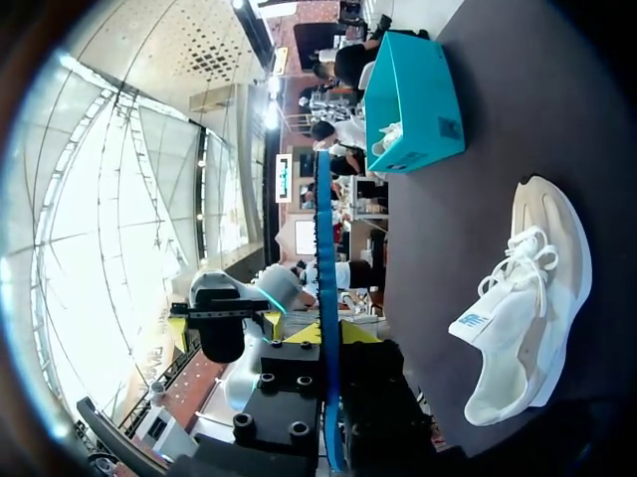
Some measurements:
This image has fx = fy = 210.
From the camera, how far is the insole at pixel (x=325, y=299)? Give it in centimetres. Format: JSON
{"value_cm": 8.3}
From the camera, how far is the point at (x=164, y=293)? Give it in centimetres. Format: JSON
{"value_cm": 348.7}
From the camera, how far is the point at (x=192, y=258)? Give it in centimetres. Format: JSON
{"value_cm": 457.6}
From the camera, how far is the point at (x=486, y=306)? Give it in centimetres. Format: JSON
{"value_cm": 13.8}
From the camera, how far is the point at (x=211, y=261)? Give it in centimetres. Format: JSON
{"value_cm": 537.8}
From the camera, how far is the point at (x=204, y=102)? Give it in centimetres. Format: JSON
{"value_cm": 414.5}
